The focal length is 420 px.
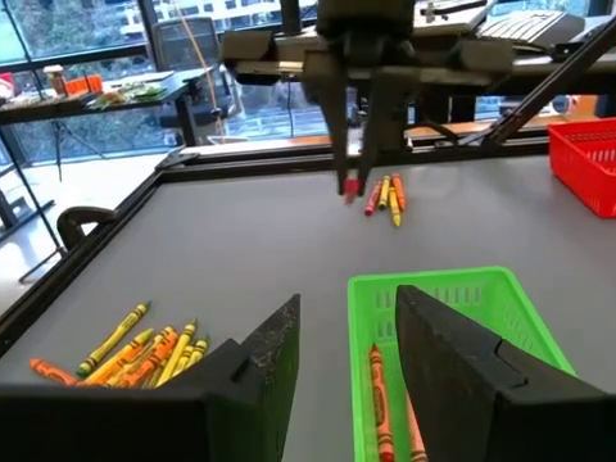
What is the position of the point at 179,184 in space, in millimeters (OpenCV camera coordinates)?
(-204, -74, 652)

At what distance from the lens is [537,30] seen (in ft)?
3.03

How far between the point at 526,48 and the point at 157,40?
2926 millimetres

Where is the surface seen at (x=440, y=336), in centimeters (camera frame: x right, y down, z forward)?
(2.4, 1.9, 7.5)

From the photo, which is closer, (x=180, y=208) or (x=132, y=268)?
(x=132, y=268)

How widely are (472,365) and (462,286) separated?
9.58 inches

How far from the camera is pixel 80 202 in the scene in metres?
2.87

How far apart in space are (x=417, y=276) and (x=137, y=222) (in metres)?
0.40

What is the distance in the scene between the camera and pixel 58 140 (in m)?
3.35

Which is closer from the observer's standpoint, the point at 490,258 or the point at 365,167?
the point at 365,167

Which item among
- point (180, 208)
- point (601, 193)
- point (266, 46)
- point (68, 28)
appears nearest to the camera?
point (266, 46)

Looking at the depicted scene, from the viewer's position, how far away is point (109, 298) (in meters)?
0.41

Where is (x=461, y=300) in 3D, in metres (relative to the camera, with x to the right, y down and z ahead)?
(0.109, 0.050, 0.297)

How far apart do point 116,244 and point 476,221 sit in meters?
0.42

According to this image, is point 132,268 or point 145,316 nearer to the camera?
point 145,316

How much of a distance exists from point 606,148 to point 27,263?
254.5 cm

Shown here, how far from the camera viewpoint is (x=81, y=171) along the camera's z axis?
11.191ft

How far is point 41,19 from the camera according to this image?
3.05 meters

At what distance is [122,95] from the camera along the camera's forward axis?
1.92m

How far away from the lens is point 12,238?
249.7 centimetres

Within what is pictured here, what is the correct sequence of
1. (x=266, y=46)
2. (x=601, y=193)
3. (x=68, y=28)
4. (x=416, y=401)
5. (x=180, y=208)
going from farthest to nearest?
(x=68, y=28) > (x=180, y=208) > (x=601, y=193) > (x=266, y=46) > (x=416, y=401)

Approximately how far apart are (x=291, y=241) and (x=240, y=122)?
9.681 ft

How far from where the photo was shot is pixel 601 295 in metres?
0.34
